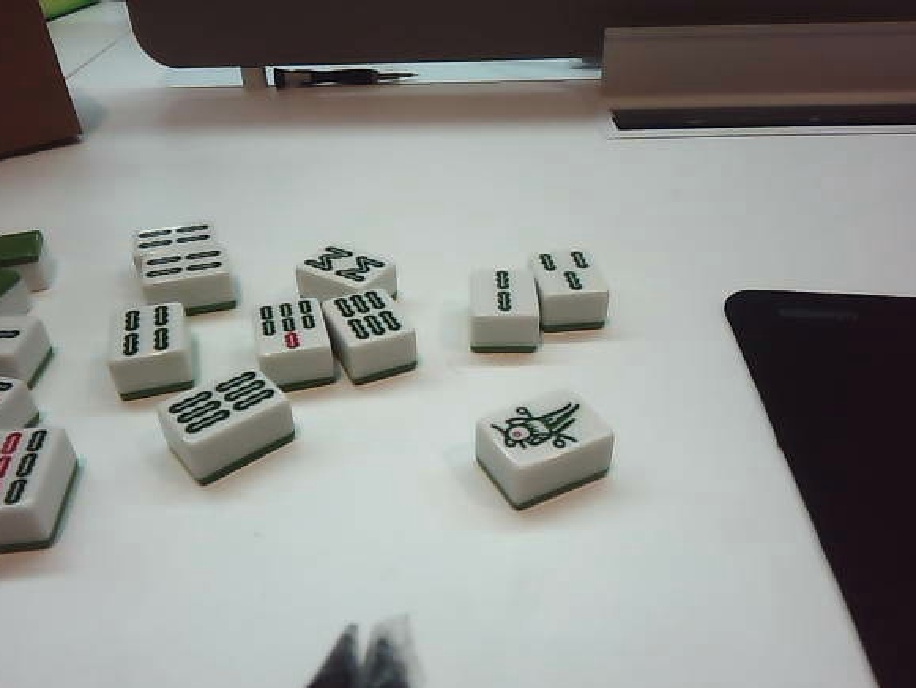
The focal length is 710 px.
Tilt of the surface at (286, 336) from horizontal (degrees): 0
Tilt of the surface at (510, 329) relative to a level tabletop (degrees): 88
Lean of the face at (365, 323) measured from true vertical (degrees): 90
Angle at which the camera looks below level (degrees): 35
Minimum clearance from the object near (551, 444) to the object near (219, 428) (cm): 7.6
